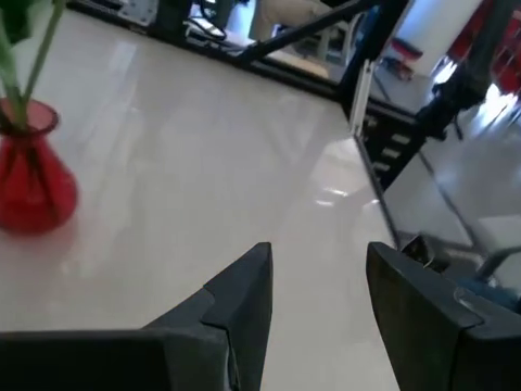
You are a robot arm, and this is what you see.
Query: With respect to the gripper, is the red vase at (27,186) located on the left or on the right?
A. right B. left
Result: B
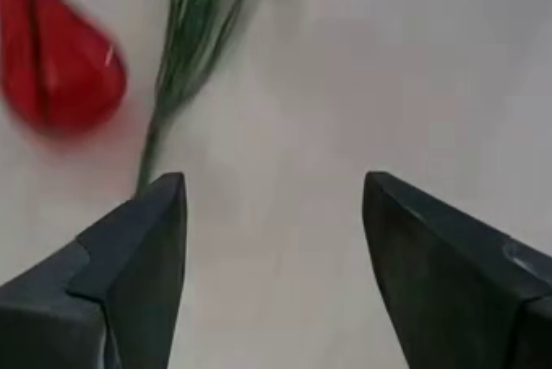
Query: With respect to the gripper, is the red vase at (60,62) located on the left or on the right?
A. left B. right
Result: A
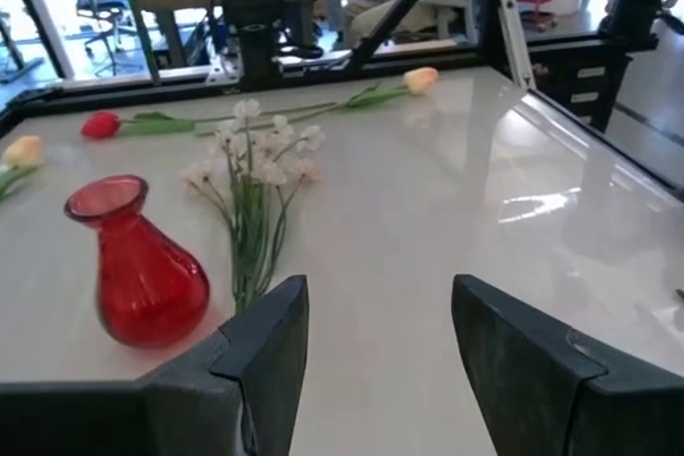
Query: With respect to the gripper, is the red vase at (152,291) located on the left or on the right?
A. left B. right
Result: A
